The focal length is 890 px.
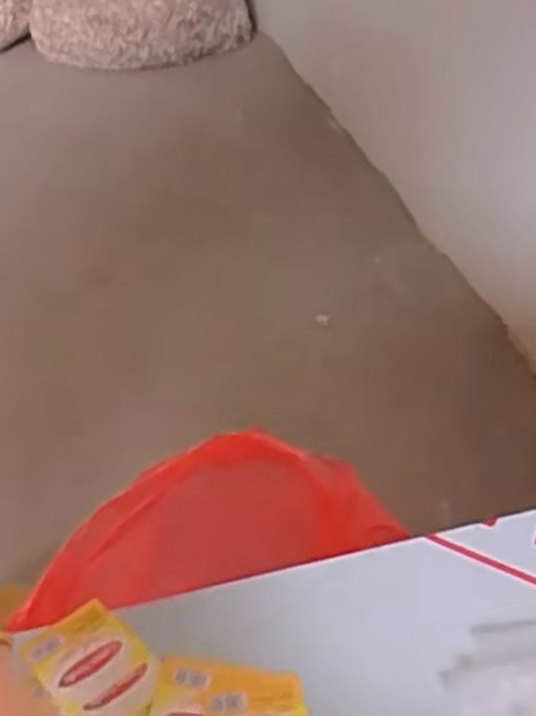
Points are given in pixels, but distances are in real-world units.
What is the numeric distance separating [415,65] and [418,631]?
4.741 ft

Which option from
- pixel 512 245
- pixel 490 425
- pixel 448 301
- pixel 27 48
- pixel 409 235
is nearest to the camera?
pixel 490 425

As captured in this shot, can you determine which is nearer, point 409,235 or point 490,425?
point 490,425

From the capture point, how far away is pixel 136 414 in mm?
1233

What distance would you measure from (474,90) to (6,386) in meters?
0.952

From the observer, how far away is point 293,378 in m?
1.270

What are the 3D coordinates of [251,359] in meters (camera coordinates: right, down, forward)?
(-0.024, 0.000, 1.299)

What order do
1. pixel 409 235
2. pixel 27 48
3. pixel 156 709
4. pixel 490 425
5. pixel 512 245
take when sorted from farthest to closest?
pixel 27 48, pixel 512 245, pixel 409 235, pixel 490 425, pixel 156 709

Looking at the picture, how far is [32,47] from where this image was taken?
7.353ft

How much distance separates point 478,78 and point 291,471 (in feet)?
3.430

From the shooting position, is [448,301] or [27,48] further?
[27,48]

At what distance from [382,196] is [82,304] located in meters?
0.596

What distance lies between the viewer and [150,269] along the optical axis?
144.2cm

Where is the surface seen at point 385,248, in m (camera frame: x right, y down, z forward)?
(0.197, -0.185, 1.488)

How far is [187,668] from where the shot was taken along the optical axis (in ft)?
1.216

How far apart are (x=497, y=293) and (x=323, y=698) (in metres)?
1.468

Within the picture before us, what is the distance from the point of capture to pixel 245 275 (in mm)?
1424

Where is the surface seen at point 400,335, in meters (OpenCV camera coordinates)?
(0.193, -0.035, 1.305)

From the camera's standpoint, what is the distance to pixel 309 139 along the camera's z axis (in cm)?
180.9

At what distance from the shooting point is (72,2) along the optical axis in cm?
204.3

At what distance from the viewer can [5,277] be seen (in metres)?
1.447

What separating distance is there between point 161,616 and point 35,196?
1398 mm

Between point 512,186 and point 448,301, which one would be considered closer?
point 448,301
